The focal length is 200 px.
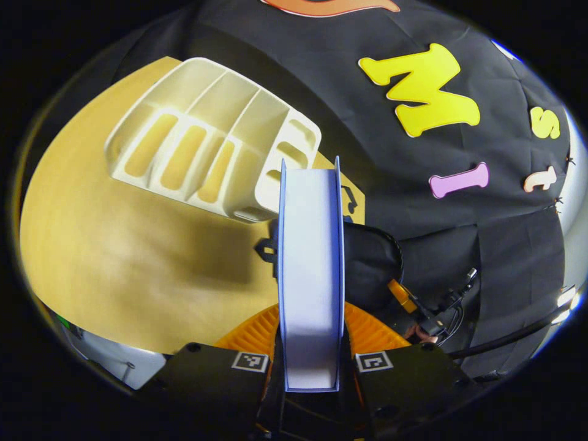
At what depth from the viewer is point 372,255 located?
0.432 meters

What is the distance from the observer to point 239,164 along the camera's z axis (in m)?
0.397

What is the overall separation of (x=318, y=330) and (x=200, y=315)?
309 mm

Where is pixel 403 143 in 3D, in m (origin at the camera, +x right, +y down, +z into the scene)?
(0.341, -0.281, 0.500)

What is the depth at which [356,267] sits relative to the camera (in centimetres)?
45.1

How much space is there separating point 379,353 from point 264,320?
7.5 cm

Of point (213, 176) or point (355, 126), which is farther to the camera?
point (355, 126)

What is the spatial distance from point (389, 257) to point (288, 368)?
38.9cm

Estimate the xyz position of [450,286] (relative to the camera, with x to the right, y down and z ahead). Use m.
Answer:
(0.920, 0.456, 0.816)

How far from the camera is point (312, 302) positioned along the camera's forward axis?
0.106m

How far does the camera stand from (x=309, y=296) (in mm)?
107

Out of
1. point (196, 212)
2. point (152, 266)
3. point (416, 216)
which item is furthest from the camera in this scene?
point (416, 216)

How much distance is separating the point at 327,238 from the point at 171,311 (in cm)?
32.6

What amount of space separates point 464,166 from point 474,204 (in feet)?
1.049

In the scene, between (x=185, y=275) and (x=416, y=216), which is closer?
(x=185, y=275)

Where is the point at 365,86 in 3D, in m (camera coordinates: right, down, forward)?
(0.168, -0.390, 0.354)

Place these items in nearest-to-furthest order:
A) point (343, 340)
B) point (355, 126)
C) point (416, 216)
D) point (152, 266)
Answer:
1. point (343, 340)
2. point (152, 266)
3. point (355, 126)
4. point (416, 216)

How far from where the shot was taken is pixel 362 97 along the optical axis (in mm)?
392

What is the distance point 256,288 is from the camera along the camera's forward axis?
420 millimetres

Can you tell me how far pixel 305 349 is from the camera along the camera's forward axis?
9.6 centimetres

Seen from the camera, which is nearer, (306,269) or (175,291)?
(306,269)

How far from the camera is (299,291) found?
0.356 ft

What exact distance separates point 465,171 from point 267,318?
2.725 feet
